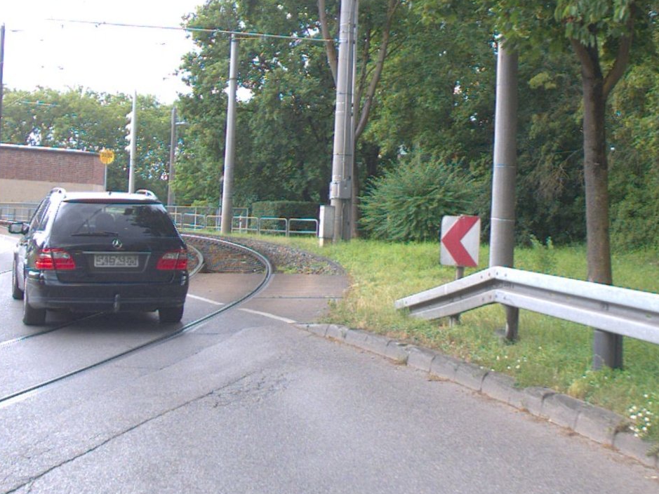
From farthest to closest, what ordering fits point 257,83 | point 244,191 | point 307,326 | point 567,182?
point 257,83 > point 244,191 > point 567,182 > point 307,326

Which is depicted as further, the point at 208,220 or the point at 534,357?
the point at 208,220

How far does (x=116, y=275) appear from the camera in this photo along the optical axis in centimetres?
1165

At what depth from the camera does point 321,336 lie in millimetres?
11807

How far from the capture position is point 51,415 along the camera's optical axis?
7.66 m

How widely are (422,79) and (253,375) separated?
27326 mm

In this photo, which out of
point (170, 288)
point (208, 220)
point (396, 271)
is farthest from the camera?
point (208, 220)

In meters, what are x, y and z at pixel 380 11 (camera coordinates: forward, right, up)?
(35.80, 1.61, 7.14)

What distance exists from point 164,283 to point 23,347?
5.22ft

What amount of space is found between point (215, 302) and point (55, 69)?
91.9 feet

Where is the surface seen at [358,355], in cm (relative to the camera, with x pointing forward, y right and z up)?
(1063, 28, -96)

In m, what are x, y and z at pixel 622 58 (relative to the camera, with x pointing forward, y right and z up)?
(15.60, 4.05, 2.49)

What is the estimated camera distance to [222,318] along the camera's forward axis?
13534 mm

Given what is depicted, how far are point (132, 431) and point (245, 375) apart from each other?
7.79 ft

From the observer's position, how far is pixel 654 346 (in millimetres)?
8452

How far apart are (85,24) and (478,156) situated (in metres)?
15.8

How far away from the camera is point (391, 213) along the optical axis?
3134 centimetres

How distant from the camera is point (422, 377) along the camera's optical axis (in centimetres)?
931

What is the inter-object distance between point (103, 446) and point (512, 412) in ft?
9.19

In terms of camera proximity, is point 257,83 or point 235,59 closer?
point 235,59

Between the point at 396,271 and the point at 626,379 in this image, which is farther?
the point at 396,271

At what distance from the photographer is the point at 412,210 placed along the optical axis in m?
30.7

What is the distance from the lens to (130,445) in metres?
6.87
